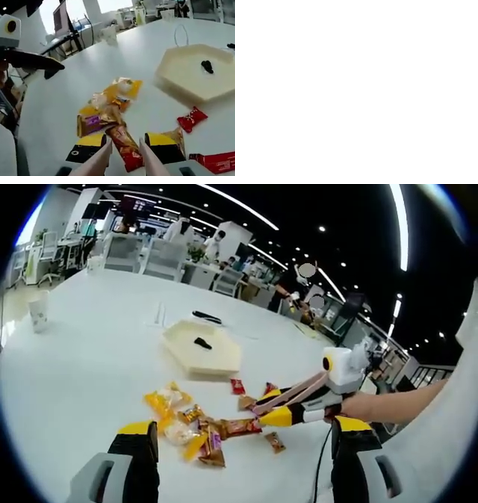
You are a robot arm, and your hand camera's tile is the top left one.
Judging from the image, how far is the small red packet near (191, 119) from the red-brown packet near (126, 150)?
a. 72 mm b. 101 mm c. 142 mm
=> b
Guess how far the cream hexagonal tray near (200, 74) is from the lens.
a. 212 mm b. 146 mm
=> a
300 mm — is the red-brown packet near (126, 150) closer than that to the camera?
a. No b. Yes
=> b
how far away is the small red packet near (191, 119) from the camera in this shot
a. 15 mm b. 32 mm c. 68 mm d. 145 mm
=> d
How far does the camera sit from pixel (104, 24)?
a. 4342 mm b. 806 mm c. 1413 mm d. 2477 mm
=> a
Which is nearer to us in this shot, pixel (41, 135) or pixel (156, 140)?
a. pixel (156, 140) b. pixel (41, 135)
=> a
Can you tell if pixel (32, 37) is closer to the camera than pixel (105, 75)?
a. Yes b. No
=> b
